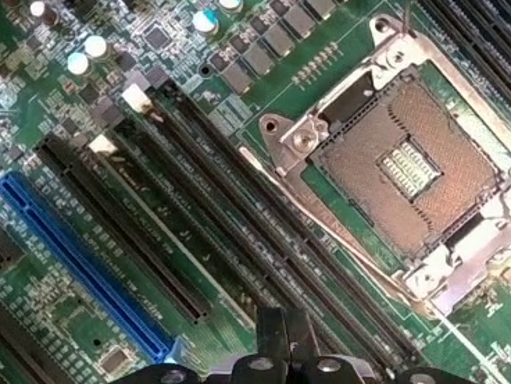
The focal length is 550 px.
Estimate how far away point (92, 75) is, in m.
0.209
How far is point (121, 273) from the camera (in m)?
0.212
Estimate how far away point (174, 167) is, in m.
0.205
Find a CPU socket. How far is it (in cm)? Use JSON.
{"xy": [410, 173], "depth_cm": 20.8}
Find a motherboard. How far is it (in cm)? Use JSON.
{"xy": [256, 11], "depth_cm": 20.7}
